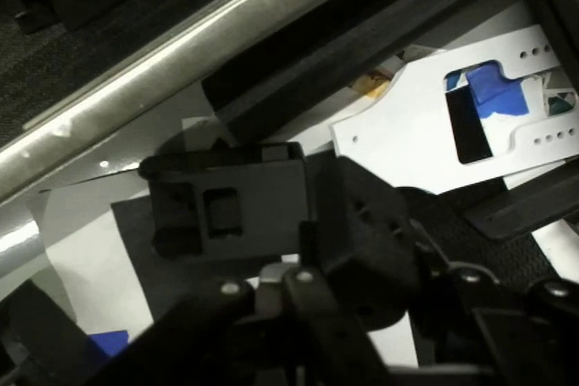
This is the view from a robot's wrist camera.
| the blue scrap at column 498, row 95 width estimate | 25 mm |
